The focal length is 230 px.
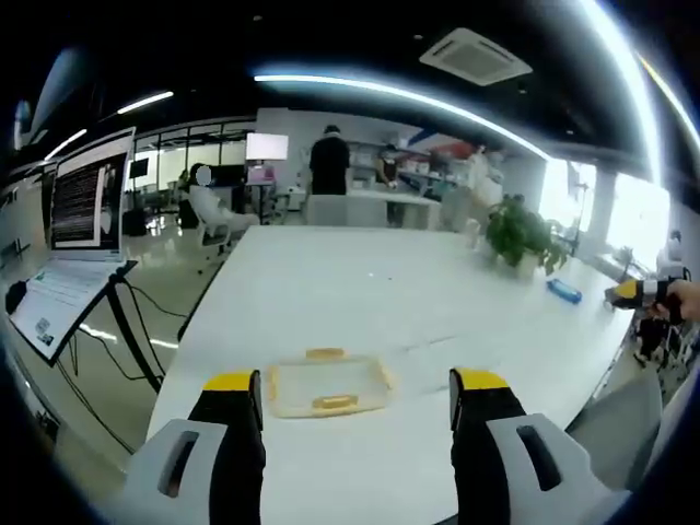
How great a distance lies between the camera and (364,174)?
174.98 inches

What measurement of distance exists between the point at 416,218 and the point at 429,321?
2988 millimetres

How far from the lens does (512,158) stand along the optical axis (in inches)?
165.88

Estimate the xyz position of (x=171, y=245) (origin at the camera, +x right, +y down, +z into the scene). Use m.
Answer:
(-2.944, -0.298, 2.829)

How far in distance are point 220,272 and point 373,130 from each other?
4.525m

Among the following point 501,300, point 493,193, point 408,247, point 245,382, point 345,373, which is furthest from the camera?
point 493,193

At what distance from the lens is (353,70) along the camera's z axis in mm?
2436

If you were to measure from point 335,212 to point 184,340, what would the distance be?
98.0cm

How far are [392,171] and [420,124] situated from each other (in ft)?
4.124

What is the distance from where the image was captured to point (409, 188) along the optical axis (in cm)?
435.6

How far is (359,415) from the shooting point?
0.873ft

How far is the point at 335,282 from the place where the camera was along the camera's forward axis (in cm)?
62.2

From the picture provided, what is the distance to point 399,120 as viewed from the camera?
396.4 cm

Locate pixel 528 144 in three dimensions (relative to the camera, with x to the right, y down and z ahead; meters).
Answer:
(3.578, -2.481, 3.371)

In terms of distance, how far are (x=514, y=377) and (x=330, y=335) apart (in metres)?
0.361

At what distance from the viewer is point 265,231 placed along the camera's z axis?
3.426ft

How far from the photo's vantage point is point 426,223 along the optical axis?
123.52 inches

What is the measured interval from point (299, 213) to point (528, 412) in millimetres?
3470

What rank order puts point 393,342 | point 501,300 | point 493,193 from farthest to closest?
point 493,193, point 501,300, point 393,342

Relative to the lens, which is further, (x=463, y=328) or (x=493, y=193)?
(x=493, y=193)

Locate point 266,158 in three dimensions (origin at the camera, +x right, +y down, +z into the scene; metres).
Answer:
(-1.122, -1.320, 2.530)

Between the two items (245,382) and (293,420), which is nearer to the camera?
(245,382)

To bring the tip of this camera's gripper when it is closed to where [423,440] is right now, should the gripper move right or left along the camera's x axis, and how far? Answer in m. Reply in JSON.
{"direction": "right", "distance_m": 0.089}

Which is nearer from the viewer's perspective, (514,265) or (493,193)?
(514,265)

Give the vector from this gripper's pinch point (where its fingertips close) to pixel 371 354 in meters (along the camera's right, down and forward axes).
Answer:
(0.028, 0.106, 0.257)

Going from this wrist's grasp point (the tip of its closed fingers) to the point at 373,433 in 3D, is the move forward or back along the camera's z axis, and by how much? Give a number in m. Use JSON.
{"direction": "forward", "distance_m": 0.115}

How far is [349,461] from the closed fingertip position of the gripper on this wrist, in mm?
193
